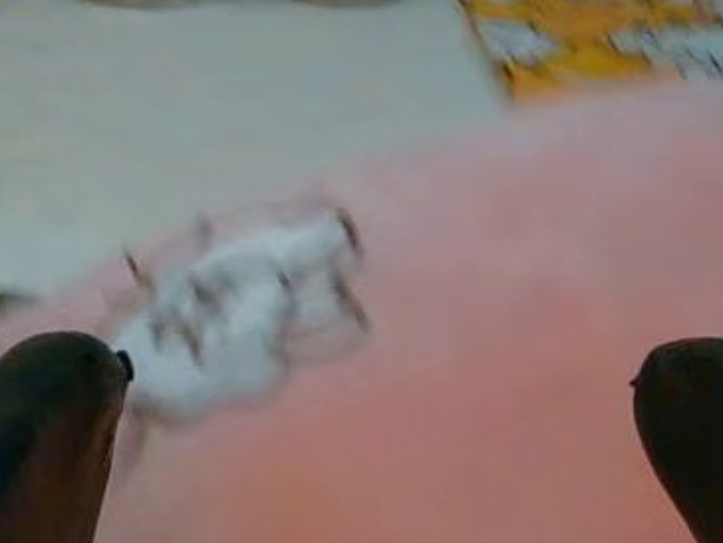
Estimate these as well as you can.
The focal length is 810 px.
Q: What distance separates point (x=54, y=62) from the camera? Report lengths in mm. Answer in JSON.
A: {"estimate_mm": 839}
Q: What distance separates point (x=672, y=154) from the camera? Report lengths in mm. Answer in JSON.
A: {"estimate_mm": 250}
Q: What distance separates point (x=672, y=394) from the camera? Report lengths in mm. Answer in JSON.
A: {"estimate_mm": 97}
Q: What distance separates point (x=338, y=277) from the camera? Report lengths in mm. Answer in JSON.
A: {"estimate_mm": 214}
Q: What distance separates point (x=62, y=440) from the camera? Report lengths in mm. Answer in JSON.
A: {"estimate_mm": 79}
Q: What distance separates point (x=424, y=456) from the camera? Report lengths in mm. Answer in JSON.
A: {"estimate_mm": 171}
